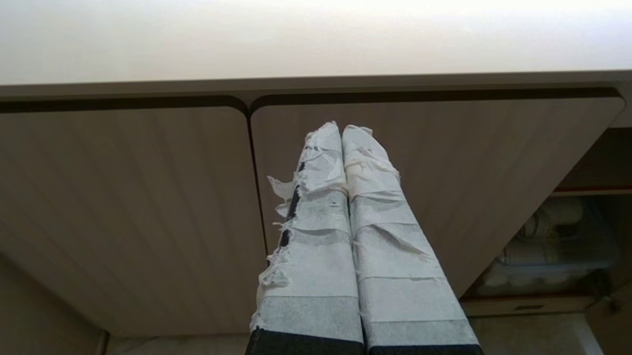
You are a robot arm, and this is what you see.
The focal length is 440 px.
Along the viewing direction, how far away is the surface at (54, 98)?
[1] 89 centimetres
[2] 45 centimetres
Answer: [2] 45 centimetres
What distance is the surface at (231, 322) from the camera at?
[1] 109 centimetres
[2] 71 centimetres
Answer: [1] 109 centimetres
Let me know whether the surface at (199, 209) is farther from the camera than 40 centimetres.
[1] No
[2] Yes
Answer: [2] Yes
